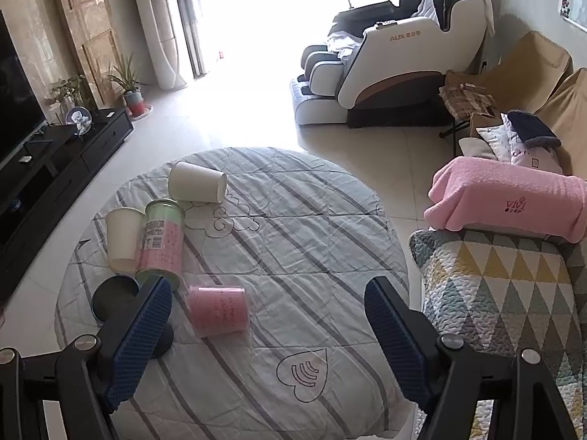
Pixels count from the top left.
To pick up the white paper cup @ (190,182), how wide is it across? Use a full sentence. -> The white paper cup @ (190,182) is approximately 0.060 metres in width.
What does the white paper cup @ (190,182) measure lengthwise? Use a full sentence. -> The object referred to as the white paper cup @ (190,182) is roughly 0.100 metres long.
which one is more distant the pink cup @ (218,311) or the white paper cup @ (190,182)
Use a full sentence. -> Between the pink cup @ (218,311) and the white paper cup @ (190,182), the greater distance from the camera belongs to the white paper cup.
